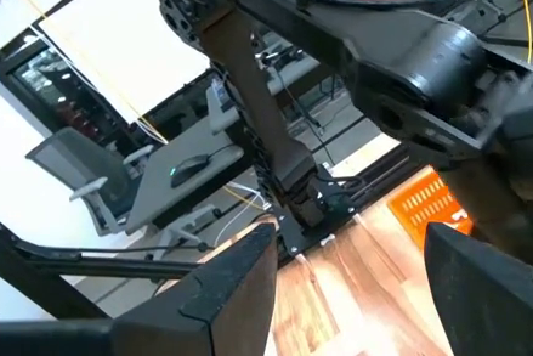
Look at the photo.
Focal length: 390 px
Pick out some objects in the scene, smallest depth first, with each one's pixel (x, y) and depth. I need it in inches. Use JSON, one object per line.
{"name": "black computer mouse", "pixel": [191, 167], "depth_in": 39.9}
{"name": "gray desk", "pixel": [156, 197], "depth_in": 41.4}
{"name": "black office chair", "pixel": [96, 175], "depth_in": 101.8}

